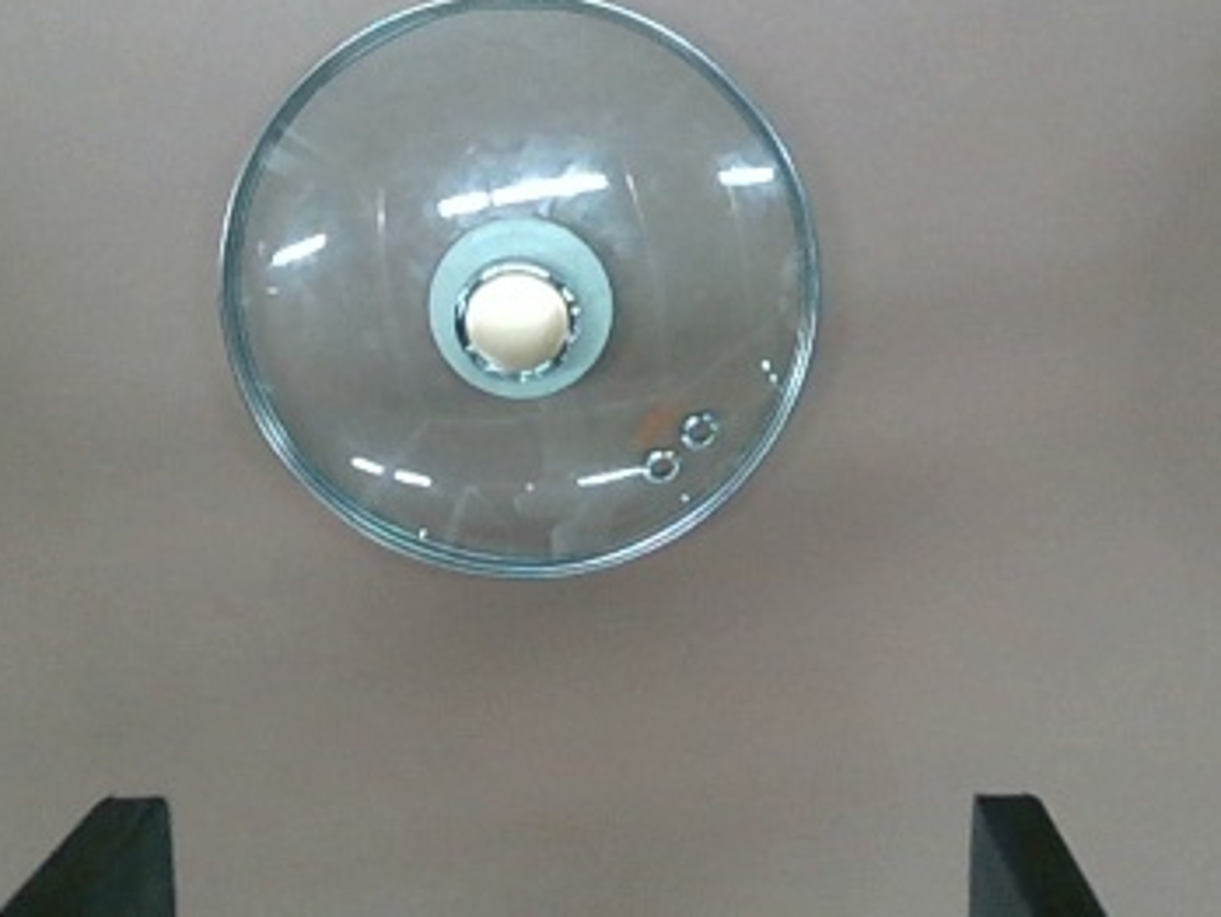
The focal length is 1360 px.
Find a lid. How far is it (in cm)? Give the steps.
Pixel: (523, 285)
Opposite edges: (310, 74), (731, 495)
Span in the image = √((731 - 310)² + (495 - 74)²) = 595 px
Actual span ≈ 23.9 cm
Distance from the camera = focal length · actual span / span in the image = 1360 · 23.9 / 595 = 54.6 cm
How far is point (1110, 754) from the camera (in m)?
0.597
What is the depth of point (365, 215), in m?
0.540
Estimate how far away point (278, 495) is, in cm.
55.9
